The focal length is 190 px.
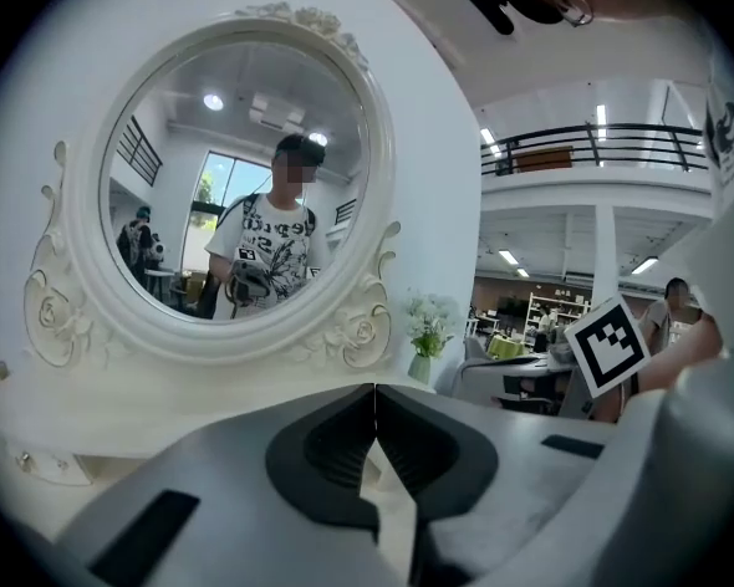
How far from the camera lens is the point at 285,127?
231 millimetres

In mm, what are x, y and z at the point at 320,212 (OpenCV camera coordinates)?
(-78, -136, 296)

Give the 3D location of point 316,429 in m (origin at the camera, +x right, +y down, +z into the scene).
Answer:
(-0.020, 0.052, 0.061)

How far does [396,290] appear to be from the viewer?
16.45 inches

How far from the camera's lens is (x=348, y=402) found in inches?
3.28

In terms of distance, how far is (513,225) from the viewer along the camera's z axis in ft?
7.525

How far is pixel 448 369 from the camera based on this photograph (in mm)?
722

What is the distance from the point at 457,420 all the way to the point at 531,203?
105.04 inches

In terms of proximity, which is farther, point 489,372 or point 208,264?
point 208,264

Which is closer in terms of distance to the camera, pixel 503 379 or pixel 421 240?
pixel 503 379

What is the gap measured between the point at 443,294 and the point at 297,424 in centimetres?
57.6

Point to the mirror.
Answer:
[233, 179]

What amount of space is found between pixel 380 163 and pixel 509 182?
248.8cm

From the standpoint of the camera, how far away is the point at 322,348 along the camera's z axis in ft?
1.015

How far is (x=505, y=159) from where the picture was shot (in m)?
1.896

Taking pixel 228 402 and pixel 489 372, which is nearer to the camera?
pixel 489 372

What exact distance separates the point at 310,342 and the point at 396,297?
0.698 feet

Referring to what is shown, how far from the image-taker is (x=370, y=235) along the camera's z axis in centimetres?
32.4
